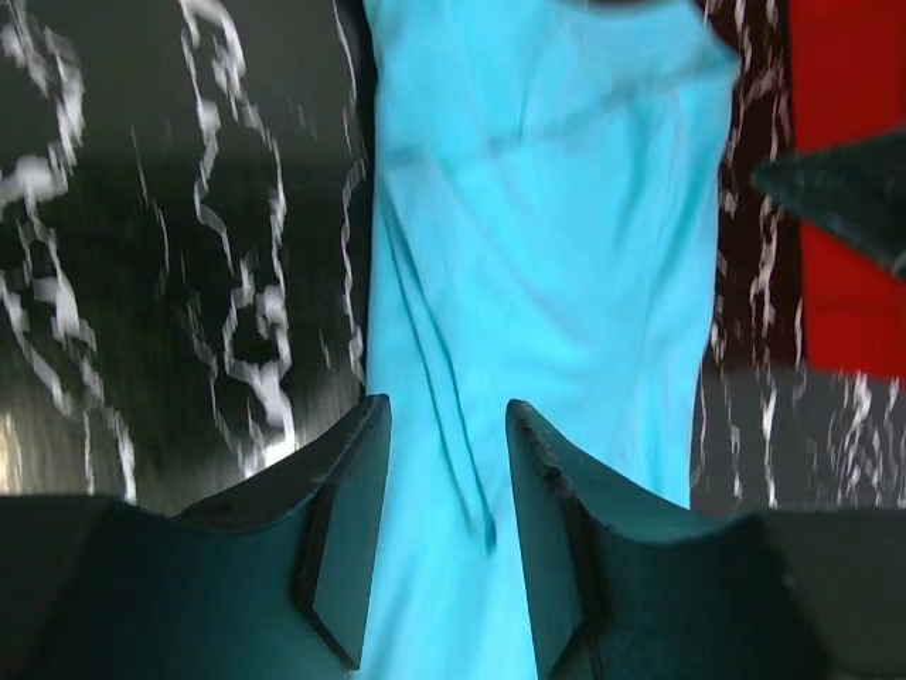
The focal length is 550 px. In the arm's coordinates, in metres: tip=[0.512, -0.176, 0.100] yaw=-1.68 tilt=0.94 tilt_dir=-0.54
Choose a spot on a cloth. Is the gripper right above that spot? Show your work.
Cloth: at (552, 133)
Going straight down, the gripper lands at: (344, 384)
Gap right in the image ≈ 0.096 m
Gap up in the image ≈ 0.113 m
Image right, in the arm's axes = (cos(yaw), sin(yaw)) = (cos(-1.68), sin(-1.68)) = (-0.109, -0.994)
Image up, in the arm's axes = (-sin(yaw), cos(yaw)) = (0.994, -0.109)
Move = gap right · image right + gap up · image up = 0.096 · (-0.109, -0.994) + 0.113 · (0.994, -0.109) = (0.102, -0.108) m
Target = tip + move = (0.512, -0.176) + (0.102, -0.108) = (0.614, -0.284) m
Distance to move = √(0.102² + (-0.108)²) = 0.149 m
Lined up (within 0.02 m)? 0.149 ≥ 0.02, so no
